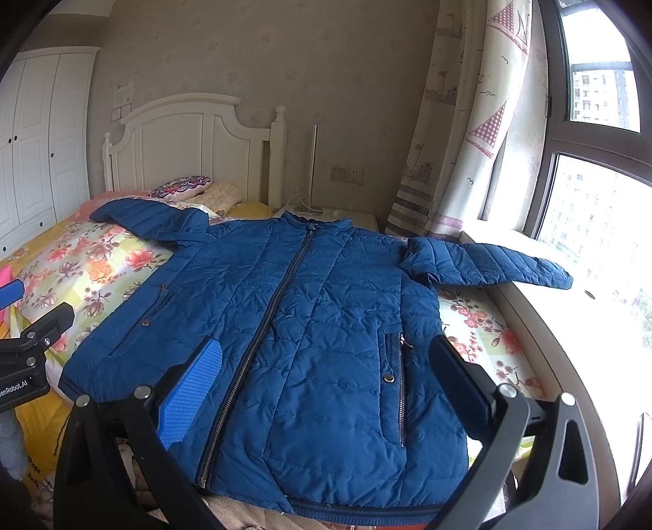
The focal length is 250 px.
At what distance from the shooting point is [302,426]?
0.208 m

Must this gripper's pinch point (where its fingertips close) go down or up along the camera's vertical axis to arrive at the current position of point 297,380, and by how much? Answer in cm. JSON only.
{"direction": "down", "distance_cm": 8.6}

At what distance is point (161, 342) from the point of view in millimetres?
267

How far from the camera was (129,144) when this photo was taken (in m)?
1.216

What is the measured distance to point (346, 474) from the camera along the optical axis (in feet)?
0.560

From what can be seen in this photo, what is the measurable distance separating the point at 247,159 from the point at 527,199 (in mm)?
1404

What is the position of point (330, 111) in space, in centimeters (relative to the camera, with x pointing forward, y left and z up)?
(112.4, -2.5, 81.2)

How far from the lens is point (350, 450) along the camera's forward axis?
0.191 metres

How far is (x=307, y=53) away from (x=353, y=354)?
4.688ft

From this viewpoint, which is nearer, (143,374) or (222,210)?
(143,374)

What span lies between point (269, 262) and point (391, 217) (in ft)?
2.475

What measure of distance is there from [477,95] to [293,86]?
3.210 feet

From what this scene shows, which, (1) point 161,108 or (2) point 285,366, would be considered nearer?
(2) point 285,366

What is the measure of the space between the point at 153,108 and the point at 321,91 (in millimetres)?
1101

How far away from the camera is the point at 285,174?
130.4cm

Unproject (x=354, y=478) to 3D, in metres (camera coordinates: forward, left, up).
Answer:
(0.168, -0.027, -0.191)

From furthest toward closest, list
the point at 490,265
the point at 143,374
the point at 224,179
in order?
the point at 224,179 > the point at 490,265 > the point at 143,374

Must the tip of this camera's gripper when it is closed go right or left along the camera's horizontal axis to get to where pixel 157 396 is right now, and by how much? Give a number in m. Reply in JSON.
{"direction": "left", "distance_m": 0.058}

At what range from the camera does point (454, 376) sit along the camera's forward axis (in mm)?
79

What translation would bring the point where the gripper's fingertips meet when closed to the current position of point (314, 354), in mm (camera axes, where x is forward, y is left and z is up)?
(163, 14, -67)

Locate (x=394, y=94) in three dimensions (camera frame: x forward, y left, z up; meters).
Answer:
(1.038, -0.356, 0.901)

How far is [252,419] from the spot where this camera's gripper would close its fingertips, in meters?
0.156

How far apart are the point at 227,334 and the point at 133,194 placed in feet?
5.149

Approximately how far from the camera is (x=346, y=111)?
111.6 cm

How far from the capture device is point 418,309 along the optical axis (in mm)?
385

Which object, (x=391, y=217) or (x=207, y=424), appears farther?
(x=391, y=217)

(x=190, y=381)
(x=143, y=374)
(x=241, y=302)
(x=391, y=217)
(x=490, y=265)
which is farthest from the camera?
(x=391, y=217)
